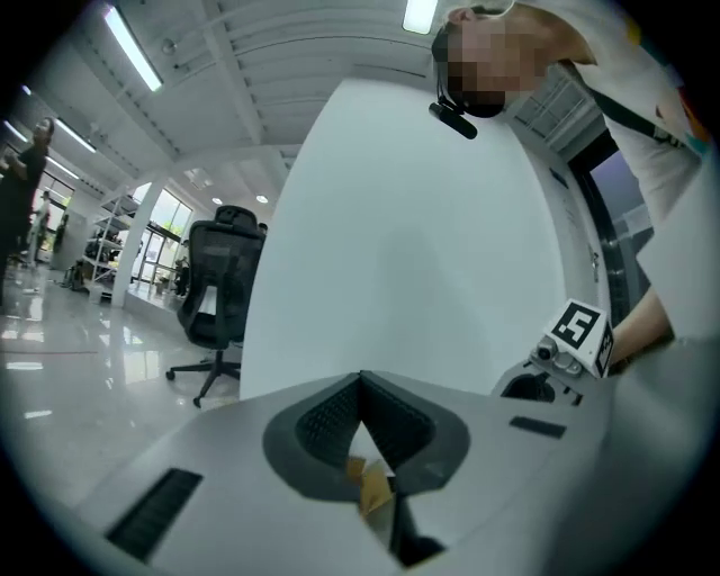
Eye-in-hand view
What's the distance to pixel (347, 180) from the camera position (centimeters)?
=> Roughly 59.2 centimeters
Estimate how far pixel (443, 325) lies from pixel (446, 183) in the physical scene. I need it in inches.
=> Roughly 23.4 inches
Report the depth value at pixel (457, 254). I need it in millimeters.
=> Roughly 567 millimeters
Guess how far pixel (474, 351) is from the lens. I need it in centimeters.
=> Roughly 50.4 centimeters
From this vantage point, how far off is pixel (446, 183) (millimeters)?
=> Roughly 628 millimeters
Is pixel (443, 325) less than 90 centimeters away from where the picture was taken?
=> Yes
